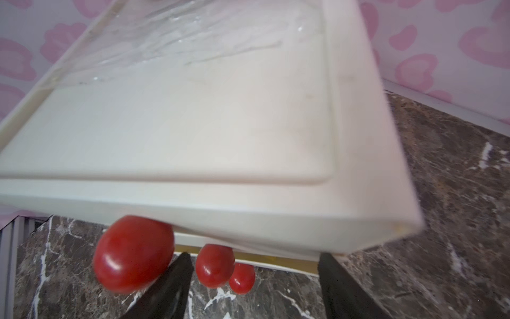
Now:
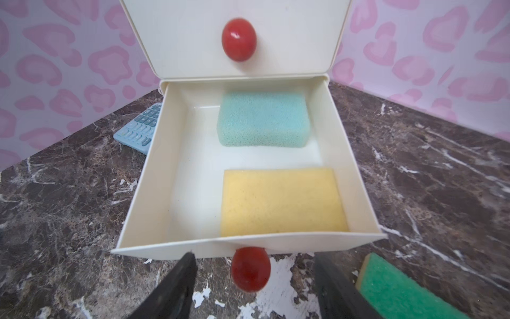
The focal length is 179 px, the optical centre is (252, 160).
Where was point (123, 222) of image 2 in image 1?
[122, 302]
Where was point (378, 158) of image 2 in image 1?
[457, 269]
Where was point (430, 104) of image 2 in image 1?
out of view
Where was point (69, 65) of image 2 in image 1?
hidden
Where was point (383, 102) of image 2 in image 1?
[489, 139]
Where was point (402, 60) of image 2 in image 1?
out of view
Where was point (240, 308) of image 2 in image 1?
out of view
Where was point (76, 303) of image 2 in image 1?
out of view
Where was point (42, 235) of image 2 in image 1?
[68, 299]
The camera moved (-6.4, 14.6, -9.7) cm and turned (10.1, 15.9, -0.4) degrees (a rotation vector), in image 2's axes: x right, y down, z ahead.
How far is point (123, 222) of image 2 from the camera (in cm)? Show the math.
Match in image 1: (122, 302)
Lens distortion: small, but non-square pixels can throw off triangulation
Depth by eye ≈ 25.9 cm
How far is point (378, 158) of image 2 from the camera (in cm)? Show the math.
Match in image 1: (457, 269)
Lens distortion: small, but non-square pixels can throw off triangulation
Depth by eye ≈ 31.2 cm
